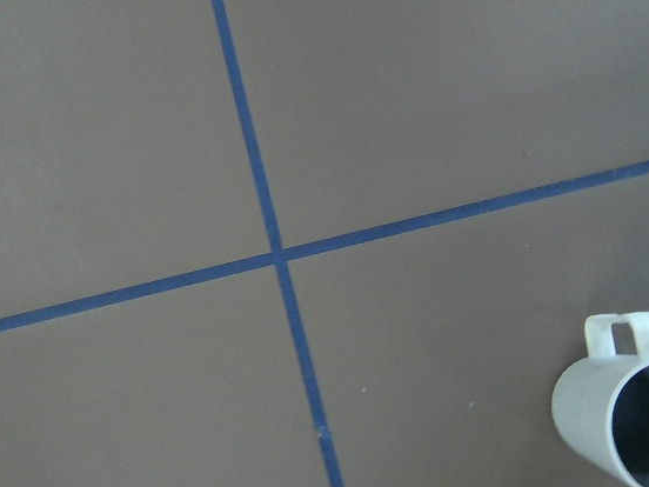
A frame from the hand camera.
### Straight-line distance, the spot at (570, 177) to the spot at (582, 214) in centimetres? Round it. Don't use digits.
Three centimetres

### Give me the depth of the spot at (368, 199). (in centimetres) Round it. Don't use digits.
Forty-two centimetres

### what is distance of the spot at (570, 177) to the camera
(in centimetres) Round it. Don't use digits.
Forty-two centimetres

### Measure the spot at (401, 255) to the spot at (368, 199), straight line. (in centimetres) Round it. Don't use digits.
Five centimetres

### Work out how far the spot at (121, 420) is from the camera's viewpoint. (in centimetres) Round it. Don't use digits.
Forty centimetres

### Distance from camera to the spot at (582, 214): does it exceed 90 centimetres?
No

